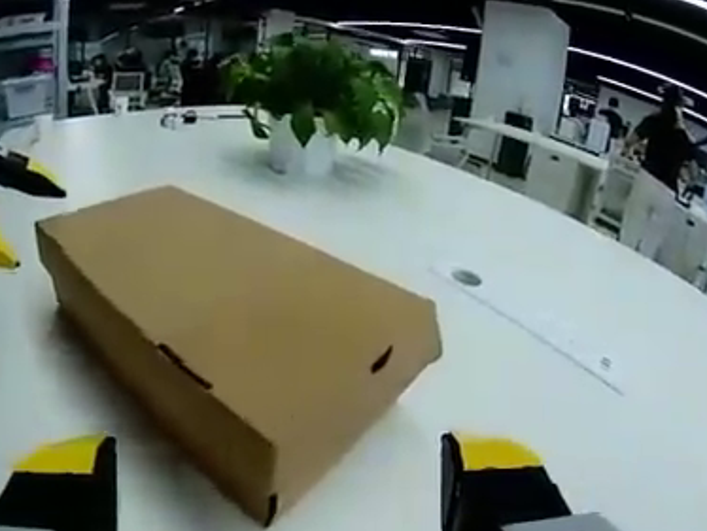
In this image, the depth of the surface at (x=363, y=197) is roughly 72.4 centimeters.
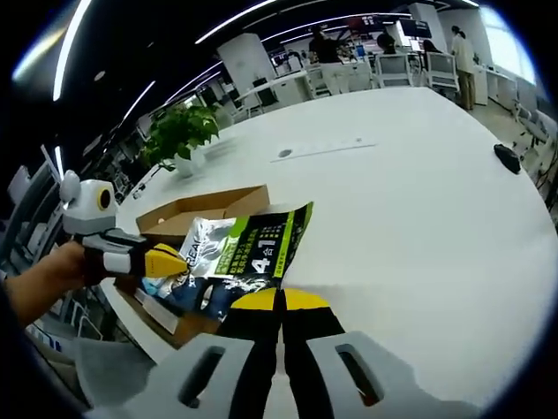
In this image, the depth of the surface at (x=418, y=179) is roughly 27.2 centimeters.
